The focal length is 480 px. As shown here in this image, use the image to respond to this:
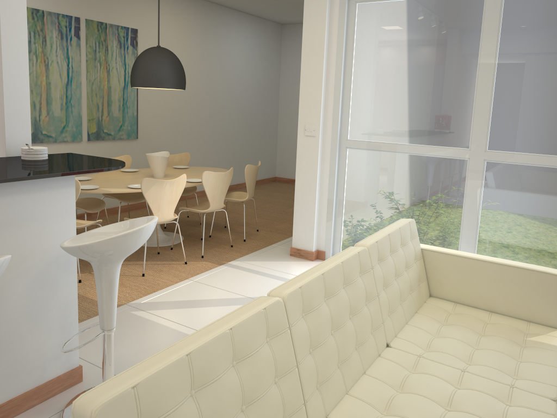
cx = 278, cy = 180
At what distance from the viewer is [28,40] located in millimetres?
5348

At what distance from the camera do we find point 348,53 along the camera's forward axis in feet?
15.5

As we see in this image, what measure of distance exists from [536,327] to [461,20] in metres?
2.65

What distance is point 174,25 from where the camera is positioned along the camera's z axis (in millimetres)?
7205

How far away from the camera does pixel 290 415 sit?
1.61 m

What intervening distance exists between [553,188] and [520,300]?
62.8 inches

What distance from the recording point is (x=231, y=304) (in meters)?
3.83

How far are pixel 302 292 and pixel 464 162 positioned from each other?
9.77 ft

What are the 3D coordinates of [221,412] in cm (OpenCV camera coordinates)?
(-16, 64, 133)

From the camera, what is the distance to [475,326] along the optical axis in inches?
103

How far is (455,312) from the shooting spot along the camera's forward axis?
2823mm

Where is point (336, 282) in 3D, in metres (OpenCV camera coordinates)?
(0.24, 0.42, 2.01)

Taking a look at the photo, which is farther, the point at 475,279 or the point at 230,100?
the point at 230,100

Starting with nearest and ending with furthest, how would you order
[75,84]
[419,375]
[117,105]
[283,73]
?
1. [419,375]
2. [75,84]
3. [117,105]
4. [283,73]

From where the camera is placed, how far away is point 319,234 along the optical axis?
16.5ft

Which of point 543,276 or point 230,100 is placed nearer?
point 543,276

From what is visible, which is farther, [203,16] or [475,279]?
[203,16]

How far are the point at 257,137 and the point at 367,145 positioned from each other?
4.88 metres

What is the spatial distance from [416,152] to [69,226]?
3105mm

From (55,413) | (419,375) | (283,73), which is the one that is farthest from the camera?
(283,73)

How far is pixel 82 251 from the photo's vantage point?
212 centimetres

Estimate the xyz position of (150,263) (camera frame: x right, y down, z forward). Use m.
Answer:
(-1.26, 0.81, 4.74)

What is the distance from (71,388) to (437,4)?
4023mm
